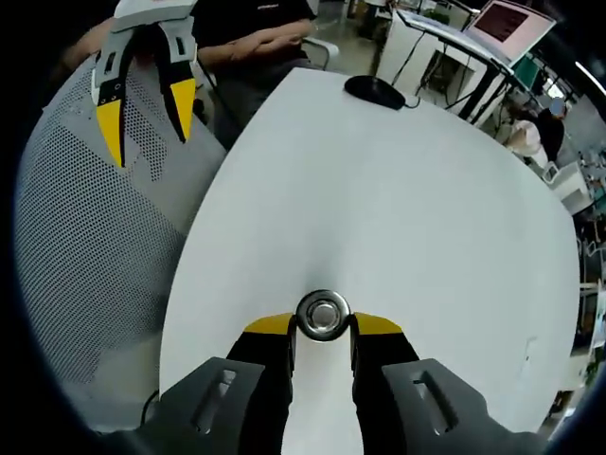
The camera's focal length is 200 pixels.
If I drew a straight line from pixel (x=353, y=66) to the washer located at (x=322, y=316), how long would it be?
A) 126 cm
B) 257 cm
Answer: B)
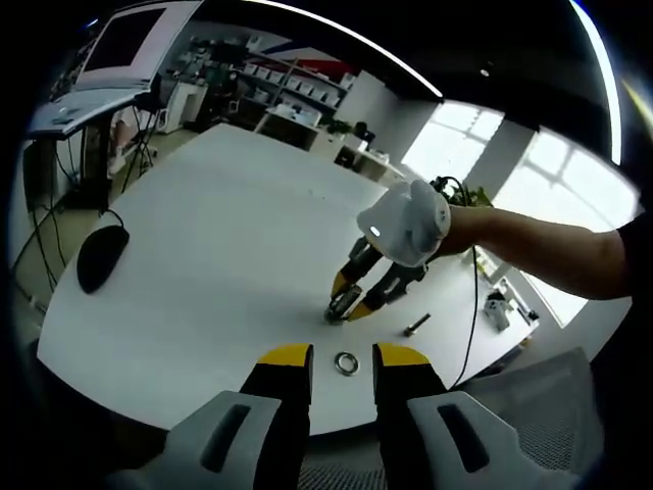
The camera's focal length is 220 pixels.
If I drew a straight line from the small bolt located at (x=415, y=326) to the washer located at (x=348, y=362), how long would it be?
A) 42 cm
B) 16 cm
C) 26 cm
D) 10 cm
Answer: B)
